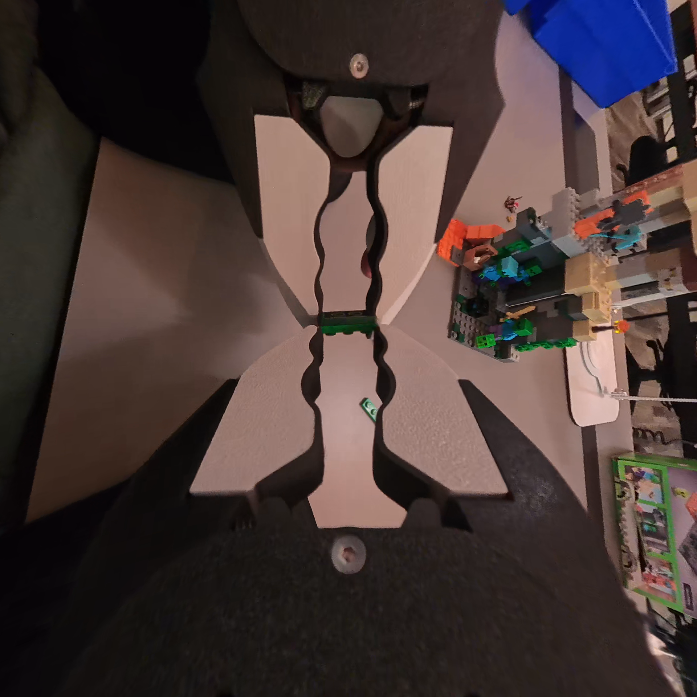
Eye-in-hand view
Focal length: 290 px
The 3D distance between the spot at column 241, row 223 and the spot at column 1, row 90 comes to 11.1 cm.
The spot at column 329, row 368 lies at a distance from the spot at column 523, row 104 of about 50.3 cm.
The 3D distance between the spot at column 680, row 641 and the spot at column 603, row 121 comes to 228.4 cm.
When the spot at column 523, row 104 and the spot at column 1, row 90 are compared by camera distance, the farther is the spot at column 523, row 104.
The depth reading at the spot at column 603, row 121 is 59.5 cm.
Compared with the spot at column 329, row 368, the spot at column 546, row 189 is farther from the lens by 21.3 cm.
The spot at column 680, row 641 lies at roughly 139.2 cm from the camera.
